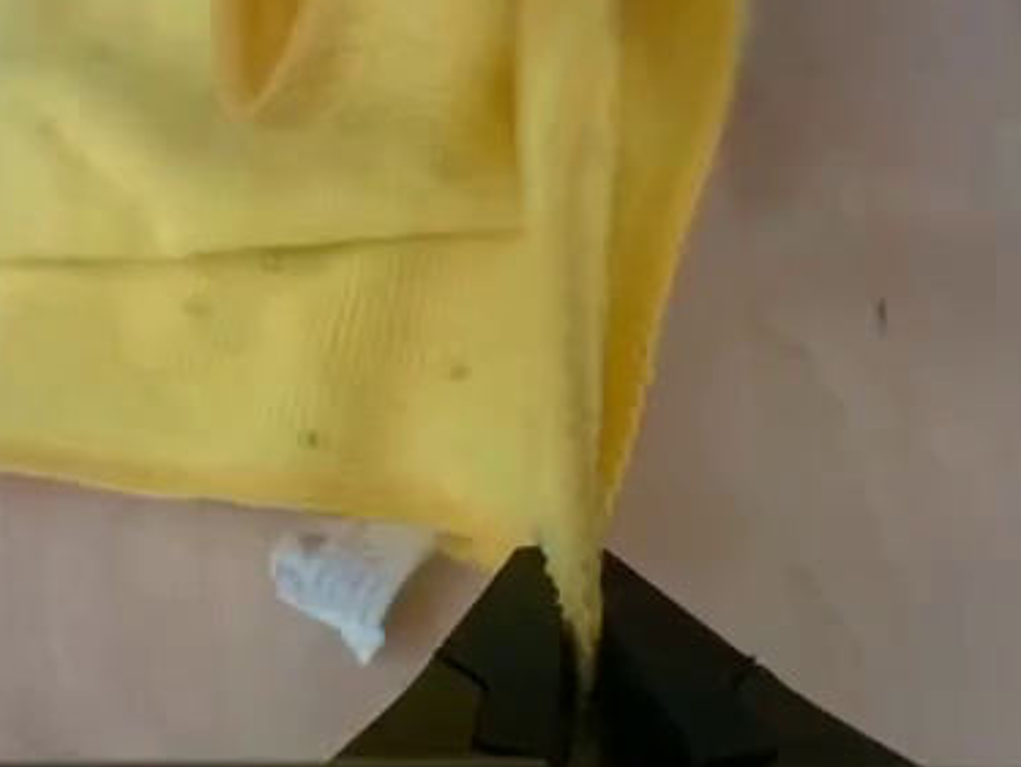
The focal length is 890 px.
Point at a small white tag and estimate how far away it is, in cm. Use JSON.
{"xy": [350, 577], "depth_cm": 14.6}
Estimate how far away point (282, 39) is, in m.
0.149
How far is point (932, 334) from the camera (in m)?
0.135
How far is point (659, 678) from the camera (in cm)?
7.1
